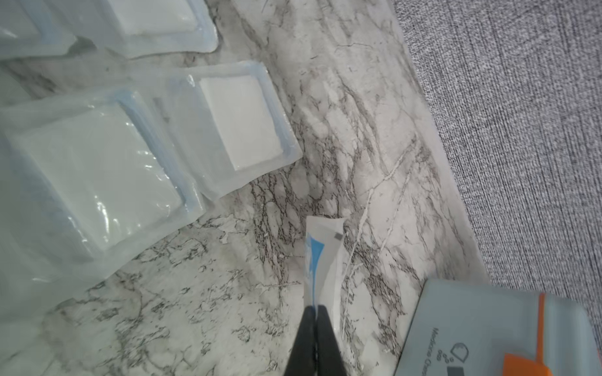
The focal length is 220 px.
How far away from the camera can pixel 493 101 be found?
1.217 feet

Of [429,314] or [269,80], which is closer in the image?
[269,80]

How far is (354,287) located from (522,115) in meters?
0.395

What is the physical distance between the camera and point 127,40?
0.525 ft

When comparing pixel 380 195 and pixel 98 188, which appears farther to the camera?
pixel 380 195

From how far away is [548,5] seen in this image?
29.2cm

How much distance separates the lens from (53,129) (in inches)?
5.32

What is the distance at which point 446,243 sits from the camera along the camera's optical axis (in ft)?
1.216

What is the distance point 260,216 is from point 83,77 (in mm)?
145

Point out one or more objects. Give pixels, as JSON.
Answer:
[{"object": "thin held packet", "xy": [323, 256]}]

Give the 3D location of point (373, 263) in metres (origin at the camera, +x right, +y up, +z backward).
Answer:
(0.091, -0.088, -0.266)

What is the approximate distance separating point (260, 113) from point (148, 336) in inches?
6.93

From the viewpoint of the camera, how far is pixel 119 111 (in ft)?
0.500

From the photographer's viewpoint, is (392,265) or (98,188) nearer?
(98,188)

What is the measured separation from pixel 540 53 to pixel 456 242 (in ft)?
0.987

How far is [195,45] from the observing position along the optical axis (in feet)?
0.602

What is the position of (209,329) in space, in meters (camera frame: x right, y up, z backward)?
(-0.067, -0.098, -0.164)

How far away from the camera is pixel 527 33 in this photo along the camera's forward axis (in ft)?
1.034
